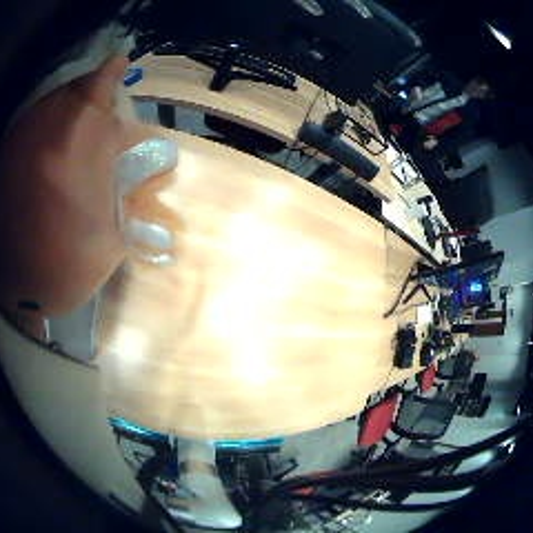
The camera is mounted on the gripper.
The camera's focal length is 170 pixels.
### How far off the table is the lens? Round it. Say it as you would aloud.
thirty-six centimetres

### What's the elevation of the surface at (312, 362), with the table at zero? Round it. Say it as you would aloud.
zero centimetres

